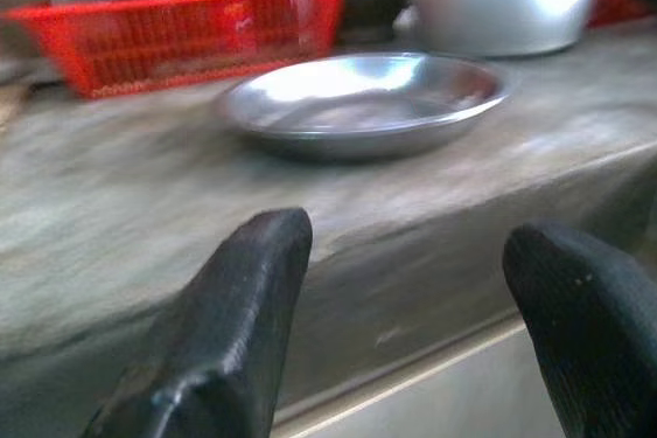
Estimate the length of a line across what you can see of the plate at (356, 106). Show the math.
Physical size: about 16.2 cm
Edges: (226, 119), (508, 91)
Size in the image = sqrt((508 - 226)^2 + (119 - 91)^2) = 283 px
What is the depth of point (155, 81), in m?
0.46
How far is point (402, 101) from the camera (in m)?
0.35
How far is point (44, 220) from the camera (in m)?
0.23
